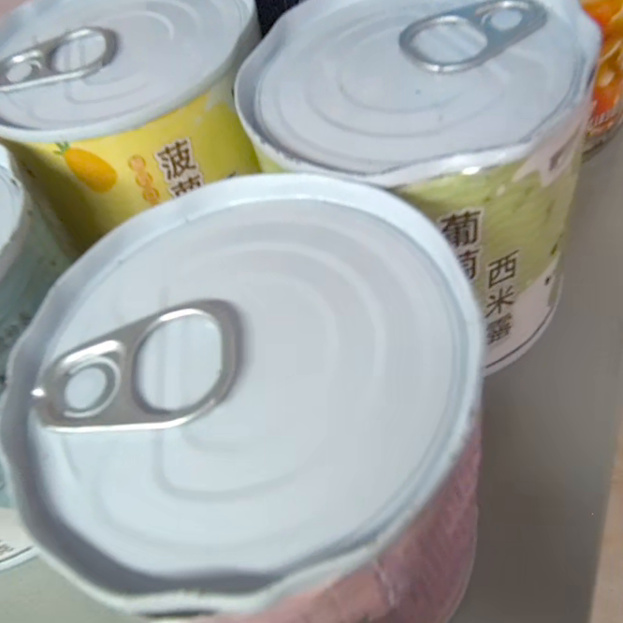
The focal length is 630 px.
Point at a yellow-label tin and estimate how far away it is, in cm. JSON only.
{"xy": [96, 84], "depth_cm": 15.1}
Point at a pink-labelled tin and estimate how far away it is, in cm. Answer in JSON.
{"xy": [239, 427], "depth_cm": 9.0}
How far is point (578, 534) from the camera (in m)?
0.134
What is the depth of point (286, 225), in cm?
11.0
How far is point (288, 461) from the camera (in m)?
0.085
